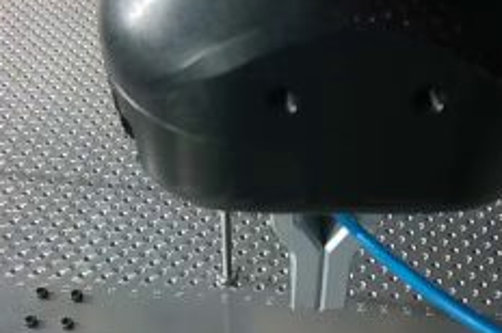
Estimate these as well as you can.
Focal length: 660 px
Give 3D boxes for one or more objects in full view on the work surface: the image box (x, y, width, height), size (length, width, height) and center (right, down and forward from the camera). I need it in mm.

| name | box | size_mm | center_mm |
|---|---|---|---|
| metal post | [219, 210, 17, 75] | [15, 13, 69] | [-20, 73, 564] |

